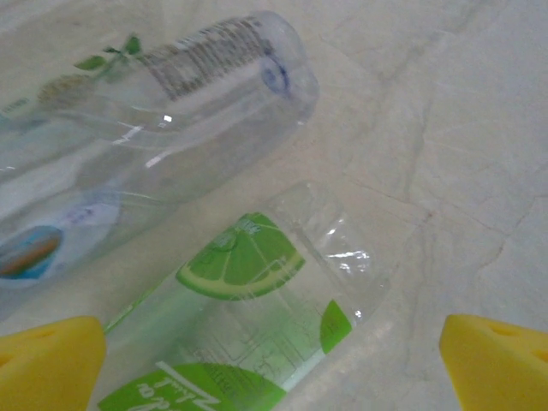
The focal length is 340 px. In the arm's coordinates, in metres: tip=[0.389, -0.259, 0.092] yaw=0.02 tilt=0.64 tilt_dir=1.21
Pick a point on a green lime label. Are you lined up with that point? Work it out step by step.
Green lime label: pixel (249, 317)
Spot straight below the gripper: (262, 325)
Gap right in the image: about -0.004 m
Gap up in the image: about 0.003 m
Image right, in the arm's axes = (cos(yaw), sin(yaw)) = (cos(0.02), sin(0.02)) = (1.000, 0.020)
Image up, in the arm's axes = (-sin(yaw), cos(yaw)) = (-0.020, 1.000)
Move = gap right * image right + gap up * image up = -0.004 * (1.000, 0.020) + 0.003 * (-0.020, 1.000) = (-0.004, 0.003) m
New position = tip + move = (0.389, -0.259) + (-0.004, 0.003) = (0.385, -0.256) m
Length of the move = sqrt((-0.004)^2 + 0.003^2) = 0.005 m
Lined up (within 0.02 m)? 0.005 < 0.02, so yes
